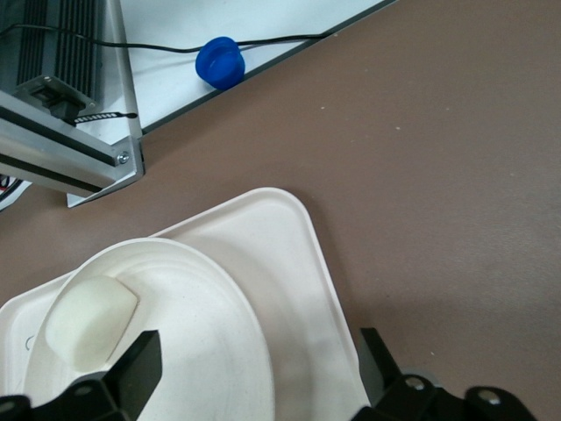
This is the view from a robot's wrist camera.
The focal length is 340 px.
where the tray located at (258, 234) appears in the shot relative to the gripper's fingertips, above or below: above
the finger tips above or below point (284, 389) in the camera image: above
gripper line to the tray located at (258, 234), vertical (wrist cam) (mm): 35 up
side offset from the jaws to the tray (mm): 6 left
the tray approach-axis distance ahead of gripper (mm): 79
